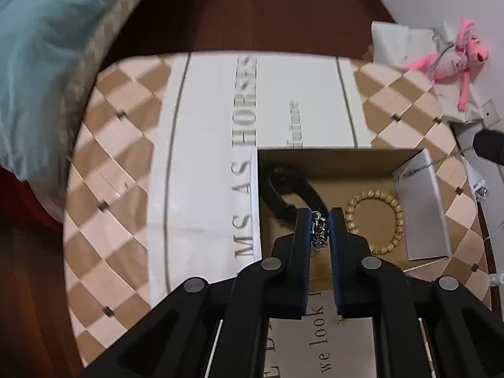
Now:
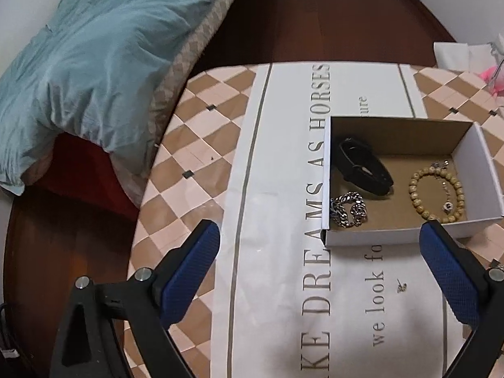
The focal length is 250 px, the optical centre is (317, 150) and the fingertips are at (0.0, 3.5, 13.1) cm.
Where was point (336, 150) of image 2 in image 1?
[264, 185]
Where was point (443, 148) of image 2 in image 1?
[383, 168]
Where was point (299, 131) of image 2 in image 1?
[220, 148]
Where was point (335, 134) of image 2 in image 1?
[263, 165]
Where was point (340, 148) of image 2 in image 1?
[269, 183]
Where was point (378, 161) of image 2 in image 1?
[311, 188]
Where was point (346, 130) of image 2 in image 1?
[275, 160]
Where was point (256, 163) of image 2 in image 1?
[173, 191]
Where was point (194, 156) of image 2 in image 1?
[107, 182]
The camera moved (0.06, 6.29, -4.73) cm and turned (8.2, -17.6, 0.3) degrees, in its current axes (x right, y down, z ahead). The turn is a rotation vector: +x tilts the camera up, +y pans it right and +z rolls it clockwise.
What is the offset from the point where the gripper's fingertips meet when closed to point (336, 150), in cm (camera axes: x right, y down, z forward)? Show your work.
In image 1: (264, 185)
Lens distortion: small
With the camera's turn undone = (264, 185) rotated by (-8.2, 17.6, -0.3) degrees = (342, 222)
Parallax in y = 222 − 150 = 72 px
Pixels from centre = 222 − 150 = 72 px
Depth = (focal length × move down − pixels from centre × move ahead) / parallax = (250 × 6.29 − 72 × (-4.73)) / 72 = (1572.5 − (-340.56)) / 72 = 1913.06 / 72 = 26.6 cm
Right of the camera = (x − centre x) × depth / focal length = (336 − 317) × 26.6 / 250 = 2.0 cm
Down from the camera = (y − centre y) × depth / focal length = (150 − 150) × 26.6 / 250 = 0.0 cm
From the fingertips = (right, down, depth) − fingertips = (2.0, 0.0, 26.6) − (0.0, 3.5, 13.1) = (2.0, -3.5, 13.5) cm
Would the fingertips close on that exact spot? no
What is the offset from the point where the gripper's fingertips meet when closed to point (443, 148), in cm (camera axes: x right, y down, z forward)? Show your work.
In image 1: (383, 168)
Lens distortion: large, but it has little effect on this depth
With the camera's turn undone = (383, 168) rotated by (-8.2, 17.6, -0.3) degrees = (479, 210)
Parallax in y = 210 − 148 = 62 px
Pixels from centre = 210 − 150 = 60 px
Depth = (focal length × move down − pixels from centre × move ahead) / parallax = (250 × 6.29 − 60 × (-4.73)) / 62 = (1572.5 − (-283.8)) / 62 = 1856.3 / 62 = 29.9 cm
Right of the camera ≈ 16.5 cm
Down from the camera ≈ -0.2 cm
From the fingertips = (right, down, depth) − fingertips = (16.5, -0.2, 29.9) − (0.0, 3.5, 13.1) = (16.5, -3.7, 16.8) cm
Would the fingertips close on that exact spot? no
